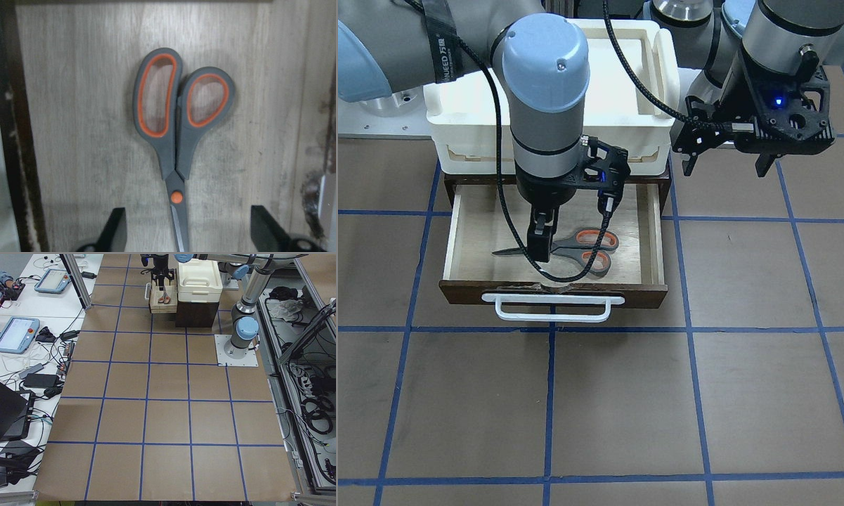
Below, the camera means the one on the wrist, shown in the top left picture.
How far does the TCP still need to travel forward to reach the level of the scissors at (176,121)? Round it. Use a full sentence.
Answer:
Measured along the approach axis, the fingertips are short of the scissors at (176,121) by 5 centimetres.
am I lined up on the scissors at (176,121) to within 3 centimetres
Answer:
nope
